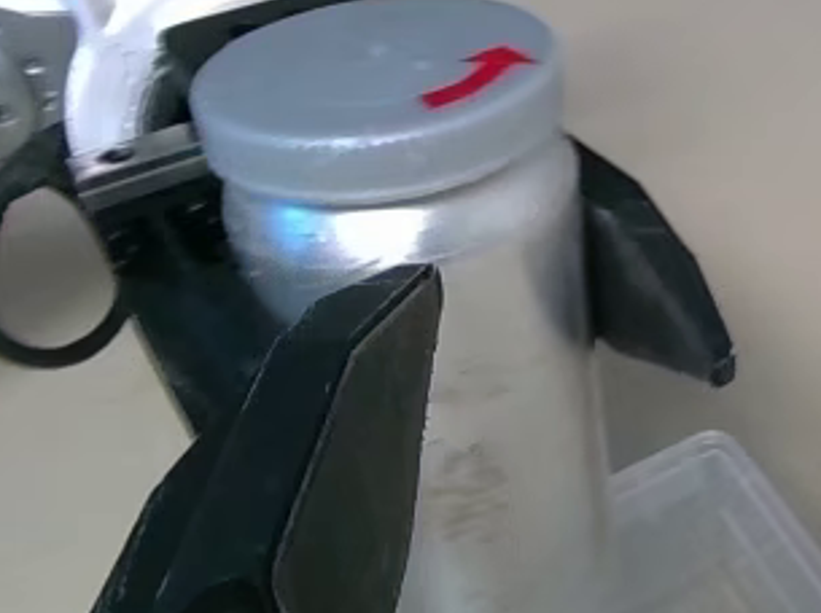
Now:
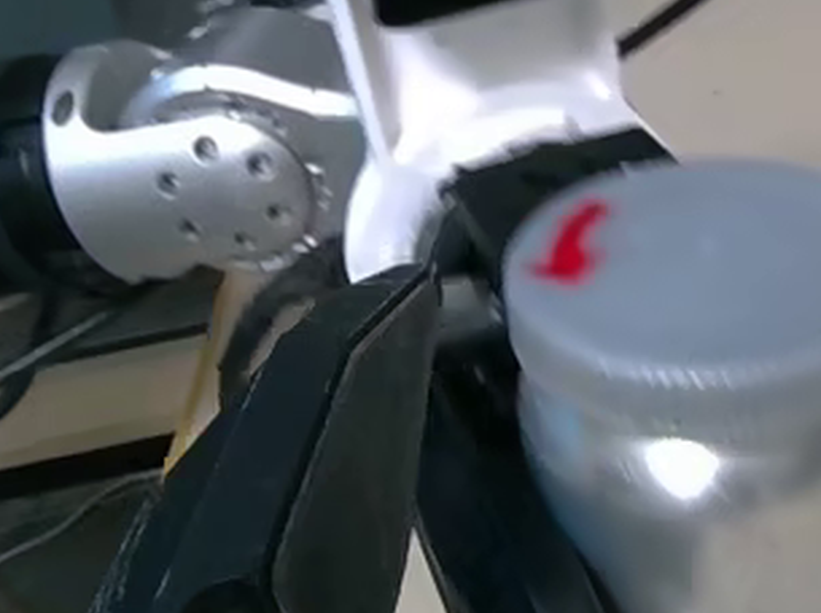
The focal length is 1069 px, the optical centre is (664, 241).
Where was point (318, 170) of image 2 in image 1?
[39, 71]
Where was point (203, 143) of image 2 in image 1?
out of view
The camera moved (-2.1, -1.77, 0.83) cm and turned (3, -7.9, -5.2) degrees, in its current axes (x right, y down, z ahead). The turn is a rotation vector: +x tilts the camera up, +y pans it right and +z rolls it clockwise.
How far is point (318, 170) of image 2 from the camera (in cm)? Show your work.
Same point in image 1: (39, 71)
Lens distortion: small
With the camera's turn undone = (39, 71) rotated by (-3, 7.9, 5.2) degrees = (241, 92)
Shift in y = 92 - 170 = -78 px
Pixels from centre = 92 - 241 = -149 px
Depth = (focal length * move down - pixels from centre * move ahead) / shift = (1069 * (-1.77) - (-149) * 0.83) / (-78) = (-1892.13 - (-123.67)) / (-78) = -1768.46 / (-78) = 22.7 cm
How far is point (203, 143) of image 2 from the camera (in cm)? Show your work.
Same point in image 1: out of view, so can't triangulate
Depth by eye: about 22.2 cm
